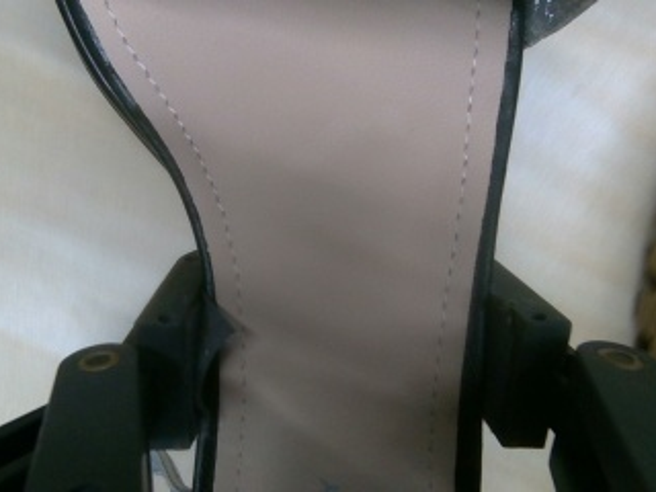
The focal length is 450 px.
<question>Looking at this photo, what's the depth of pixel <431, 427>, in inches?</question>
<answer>3.3 inches.</answer>
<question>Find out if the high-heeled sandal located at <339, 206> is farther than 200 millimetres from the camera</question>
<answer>No.</answer>
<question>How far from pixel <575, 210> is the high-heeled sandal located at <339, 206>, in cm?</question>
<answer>8.0 centimetres.</answer>
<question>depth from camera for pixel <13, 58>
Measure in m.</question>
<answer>0.116 metres.</answer>
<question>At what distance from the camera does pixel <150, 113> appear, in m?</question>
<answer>0.072 metres.</answer>
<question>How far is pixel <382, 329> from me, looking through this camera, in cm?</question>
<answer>8.1 centimetres.</answer>
